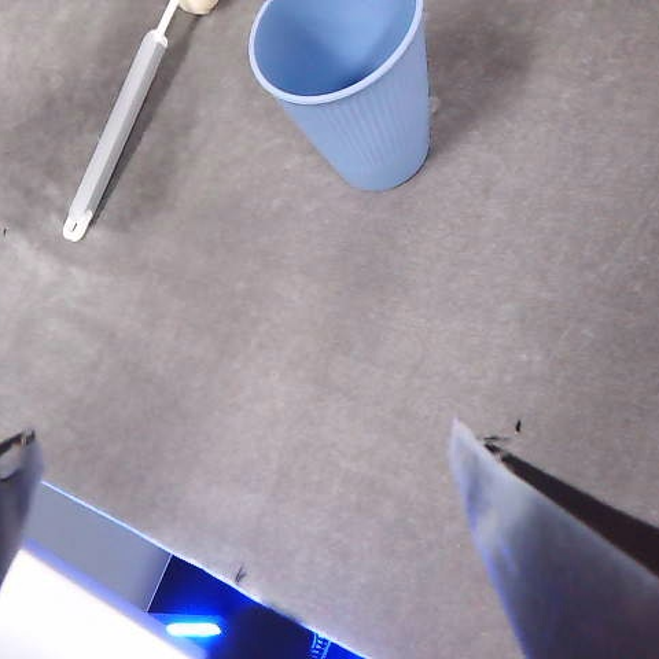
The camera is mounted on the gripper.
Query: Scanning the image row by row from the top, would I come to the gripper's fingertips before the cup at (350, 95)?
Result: no
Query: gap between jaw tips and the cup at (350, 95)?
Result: 19.2 centimetres
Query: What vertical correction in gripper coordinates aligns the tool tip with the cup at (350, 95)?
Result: 6.9 centimetres up
